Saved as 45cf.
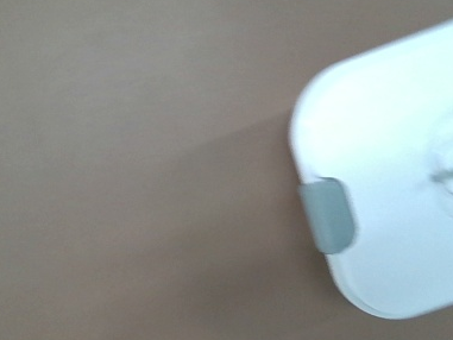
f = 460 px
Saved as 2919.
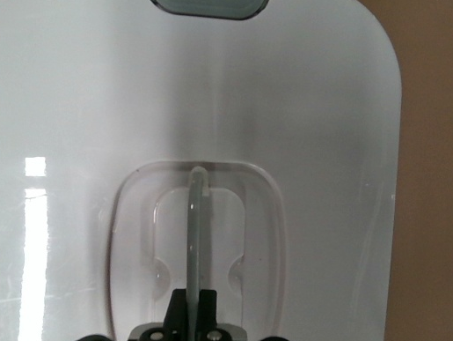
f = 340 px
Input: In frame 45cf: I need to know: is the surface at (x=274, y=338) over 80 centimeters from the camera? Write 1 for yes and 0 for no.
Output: 0
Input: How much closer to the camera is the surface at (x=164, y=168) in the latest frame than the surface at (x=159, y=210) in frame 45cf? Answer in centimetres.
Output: 33.2 centimeters
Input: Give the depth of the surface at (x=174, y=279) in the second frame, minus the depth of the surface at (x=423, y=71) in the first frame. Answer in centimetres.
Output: -18.1 centimeters
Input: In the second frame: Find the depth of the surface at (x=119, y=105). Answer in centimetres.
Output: roughly 18.8 centimeters
